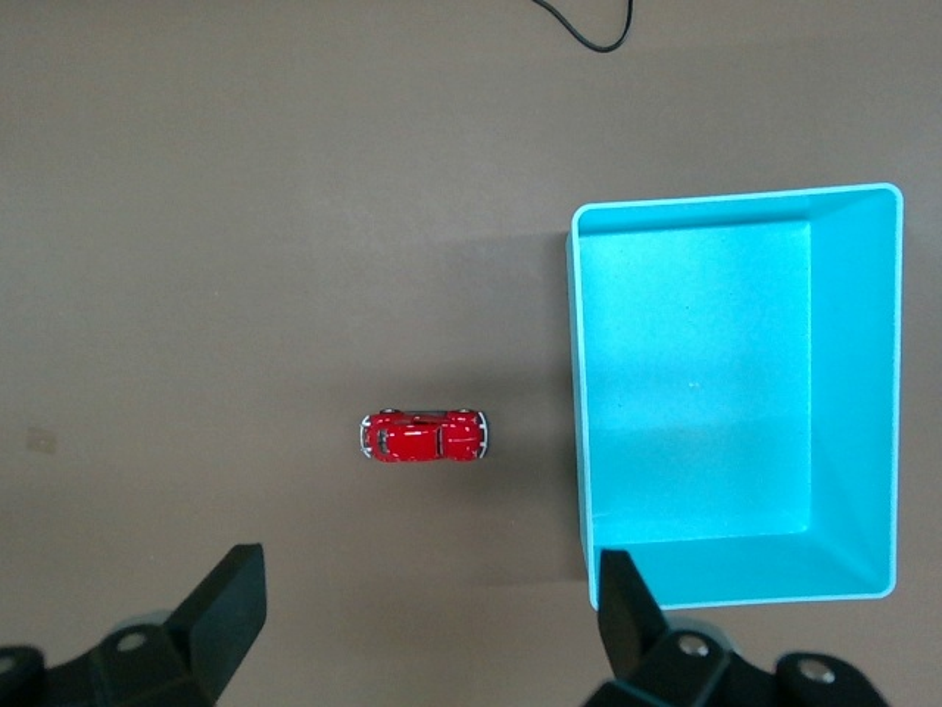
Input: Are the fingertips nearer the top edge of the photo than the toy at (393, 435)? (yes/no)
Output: No.
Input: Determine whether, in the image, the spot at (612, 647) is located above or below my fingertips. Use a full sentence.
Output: In the image, the spot at (612, 647) is below the fingertips.
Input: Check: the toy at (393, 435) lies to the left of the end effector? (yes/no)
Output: yes
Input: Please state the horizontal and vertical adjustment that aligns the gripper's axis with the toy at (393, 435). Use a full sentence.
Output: In the gripper's frame, pointing the fingers straight at the toy at (393, 435) calls for a shift of 5.7 cm left and 4.9 cm down.
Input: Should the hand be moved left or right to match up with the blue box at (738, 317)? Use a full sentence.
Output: To reach the blue box at (738, 317), the hand has to go right.
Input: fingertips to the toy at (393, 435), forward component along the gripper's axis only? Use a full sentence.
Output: The gripper's remaining advance to be level with the toy at (393, 435) is 33.6 cm.
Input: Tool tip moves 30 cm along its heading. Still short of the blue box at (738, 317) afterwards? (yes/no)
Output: yes
